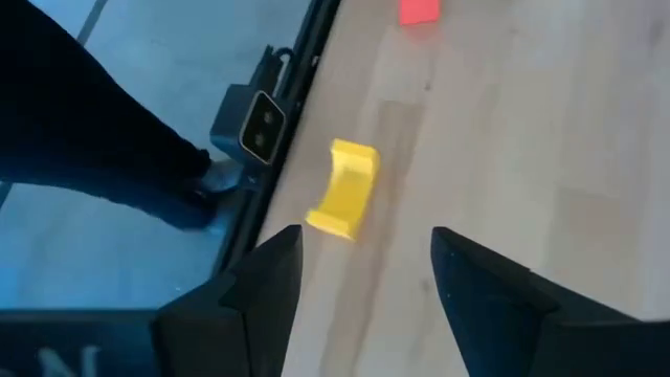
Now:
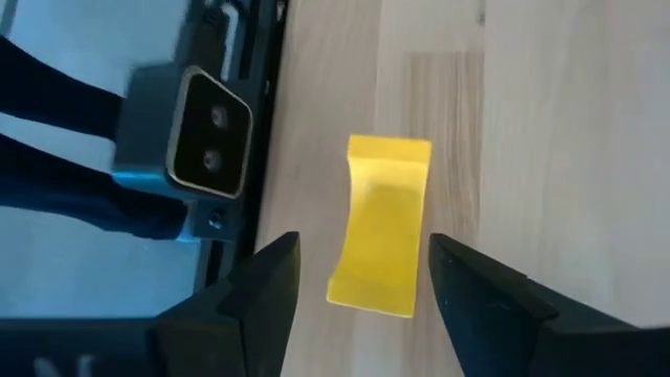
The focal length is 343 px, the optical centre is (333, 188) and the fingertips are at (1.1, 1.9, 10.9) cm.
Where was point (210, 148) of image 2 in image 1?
[260, 133]
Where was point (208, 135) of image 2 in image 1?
[260, 126]
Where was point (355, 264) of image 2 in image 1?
[328, 207]
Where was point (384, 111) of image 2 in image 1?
[362, 131]
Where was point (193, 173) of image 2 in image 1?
[250, 144]
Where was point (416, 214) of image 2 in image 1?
[365, 187]
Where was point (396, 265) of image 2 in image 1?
[351, 212]
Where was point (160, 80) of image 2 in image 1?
[242, 94]
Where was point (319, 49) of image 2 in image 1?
[333, 88]
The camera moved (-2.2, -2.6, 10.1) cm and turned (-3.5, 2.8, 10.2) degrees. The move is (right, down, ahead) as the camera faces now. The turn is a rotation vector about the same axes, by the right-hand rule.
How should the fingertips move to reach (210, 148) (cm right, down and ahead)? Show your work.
In image 1: (260, 133)
Lens distortion: small
Without the rotation = (260, 133) rotated by (3.5, -2.8, -10.2) degrees = (231, 126)
Shift in y = 126 - 148 = -22 px
Pixels from centre = 126 - 188 = -62 px
Depth = (focal length * move down - pixels from centre * move ahead) / shift = (343 * (-2.6) - (-62) * 10.1) / (-22) = (-891.8 - (-626.2)) / (-22) = -265.6 / (-22) = 12.1 cm
Right of the camera = (x - centre x) * depth / focal length = (210 - 333) * 12.1 / 343 = -4.3 cm
Down from the camera = (y - centre y) * depth / focal length = (148 - 188) * 12.1 / 343 = -1.4 cm
From the fingertips = (right, down, depth) - fingertips = (-4.3, -1.4, 12.1) - (1.1, 1.9, 10.9) = (-5.4, -3.3, 1.2) cm
If I closed now, would that point be between the fingertips? no
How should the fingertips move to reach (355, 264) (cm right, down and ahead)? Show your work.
In image 1: (328, 207)
Lens distortion: small
Without the rotation = (328, 207) rotated by (3.5, -2.8, -10.2) degrees = (313, 188)
Shift in y = 188 - 264 = -76 px
Pixels from centre = 188 - 188 = 0 px
Depth = (focal length * move down - pixels from centre * move ahead) / shift = (343 * (-2.6) - 0 * 10.1) / (-76) = (-891.8 - 0) / (-76) = -891.8 / (-76) = 11.7 cm
Right of the camera = (x - centre x) * depth / focal length = (355 - 333) * 11.7 / 343 = 0.8 cm
Down from the camera = (y - centre y) * depth / focal length = (264 - 188) * 11.7 / 343 = 2.6 cm
From the fingertips = (right, down, depth) - fingertips = (0.8, 2.6, 11.7) - (1.1, 1.9, 10.9) = (-0.3, 0.7, 0.8) cm
If I closed now, would that point be between the fingertips? yes
